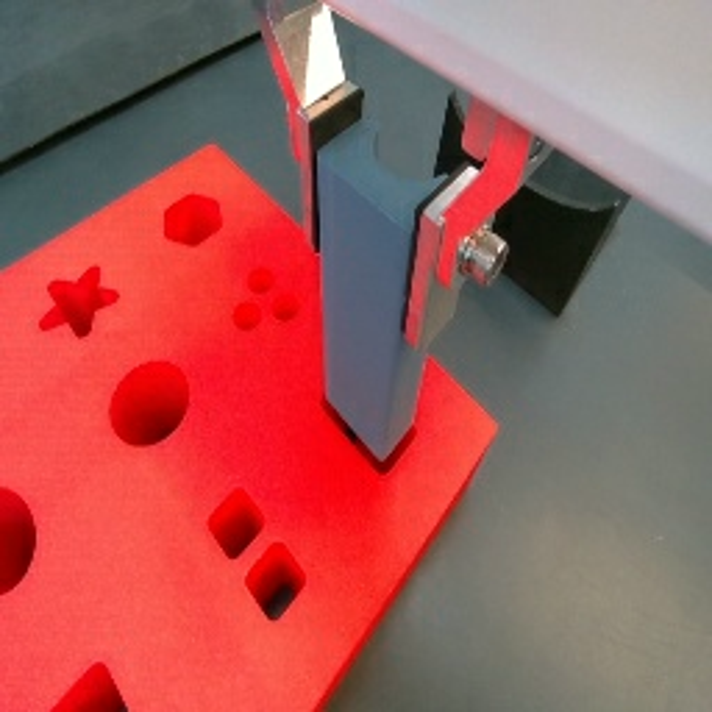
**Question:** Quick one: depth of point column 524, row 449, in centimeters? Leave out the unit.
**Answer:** 25.6

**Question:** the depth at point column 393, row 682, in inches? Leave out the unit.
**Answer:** 7.8

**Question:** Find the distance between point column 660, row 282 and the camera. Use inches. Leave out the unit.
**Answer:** 12.9

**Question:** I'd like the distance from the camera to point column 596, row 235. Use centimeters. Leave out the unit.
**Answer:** 26.1

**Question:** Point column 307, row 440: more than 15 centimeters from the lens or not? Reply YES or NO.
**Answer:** YES.

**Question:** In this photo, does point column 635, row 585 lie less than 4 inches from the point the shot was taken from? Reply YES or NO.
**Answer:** NO.

